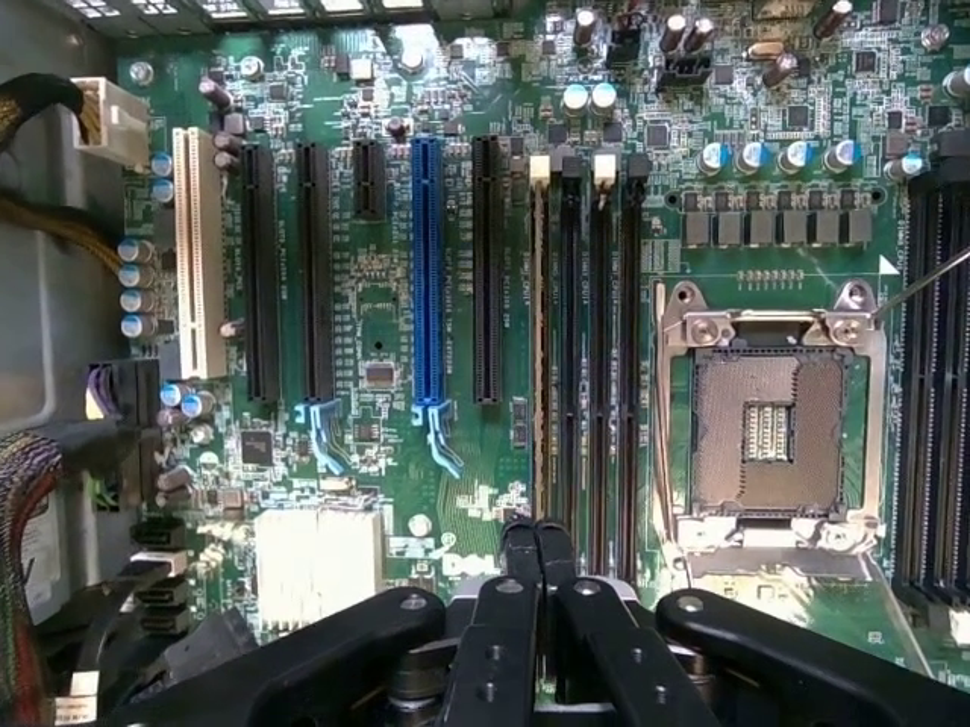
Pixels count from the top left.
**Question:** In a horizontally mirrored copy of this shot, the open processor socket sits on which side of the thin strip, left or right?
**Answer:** left

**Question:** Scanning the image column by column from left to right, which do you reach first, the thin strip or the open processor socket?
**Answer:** the thin strip

